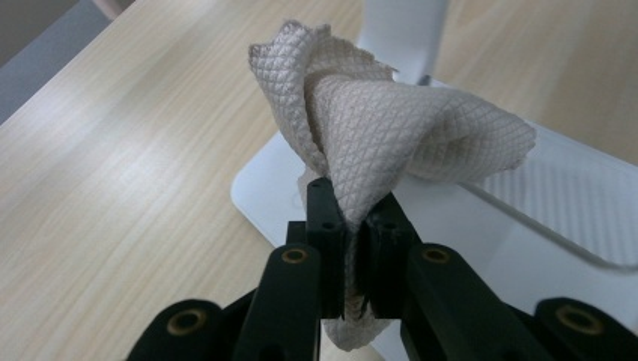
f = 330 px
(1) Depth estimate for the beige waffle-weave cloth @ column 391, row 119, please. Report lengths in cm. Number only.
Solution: 7.8
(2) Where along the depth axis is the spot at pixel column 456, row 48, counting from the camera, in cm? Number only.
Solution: 20.5
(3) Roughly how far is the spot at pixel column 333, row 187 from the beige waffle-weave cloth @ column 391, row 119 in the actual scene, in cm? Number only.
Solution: 2.4
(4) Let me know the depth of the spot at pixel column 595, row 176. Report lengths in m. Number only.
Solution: 0.127
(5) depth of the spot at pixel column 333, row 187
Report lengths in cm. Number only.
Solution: 8.9
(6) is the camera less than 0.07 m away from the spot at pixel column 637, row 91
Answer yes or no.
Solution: No
